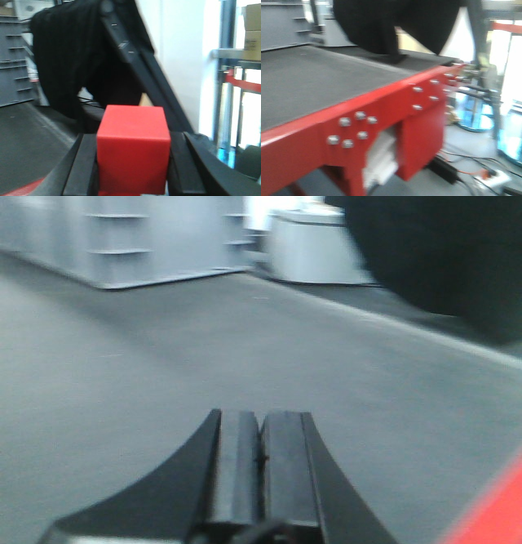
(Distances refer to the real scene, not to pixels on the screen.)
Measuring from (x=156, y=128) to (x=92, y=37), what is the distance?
0.475 m

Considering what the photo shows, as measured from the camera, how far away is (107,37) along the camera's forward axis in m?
0.513

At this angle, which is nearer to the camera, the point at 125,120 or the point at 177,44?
the point at 125,120

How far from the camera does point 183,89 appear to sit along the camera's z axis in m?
1.319

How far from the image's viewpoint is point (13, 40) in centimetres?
137.0

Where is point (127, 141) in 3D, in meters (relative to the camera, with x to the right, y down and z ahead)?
(-0.001, 0.021, 0.083)

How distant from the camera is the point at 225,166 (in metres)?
0.082

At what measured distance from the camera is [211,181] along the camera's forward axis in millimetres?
73

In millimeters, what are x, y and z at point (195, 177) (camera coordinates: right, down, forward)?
(27, 35, 83)

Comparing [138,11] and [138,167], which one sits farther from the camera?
[138,11]

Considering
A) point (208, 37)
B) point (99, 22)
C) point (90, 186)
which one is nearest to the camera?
point (90, 186)

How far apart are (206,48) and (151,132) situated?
1.206 metres

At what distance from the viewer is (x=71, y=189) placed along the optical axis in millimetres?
72

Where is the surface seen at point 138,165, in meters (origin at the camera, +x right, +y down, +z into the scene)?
(0.004, 0.032, 0.087)

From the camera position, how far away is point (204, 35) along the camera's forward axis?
1153 mm

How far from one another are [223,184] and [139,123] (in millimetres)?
41

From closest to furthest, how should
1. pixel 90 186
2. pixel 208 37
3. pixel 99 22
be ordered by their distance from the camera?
pixel 90 186
pixel 99 22
pixel 208 37

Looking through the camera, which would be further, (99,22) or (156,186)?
(99,22)

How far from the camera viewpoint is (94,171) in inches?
3.43

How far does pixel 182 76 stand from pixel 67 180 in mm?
1287

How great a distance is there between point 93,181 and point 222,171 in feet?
0.170

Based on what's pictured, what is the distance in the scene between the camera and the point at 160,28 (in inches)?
52.61

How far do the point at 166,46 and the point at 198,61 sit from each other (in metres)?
0.243
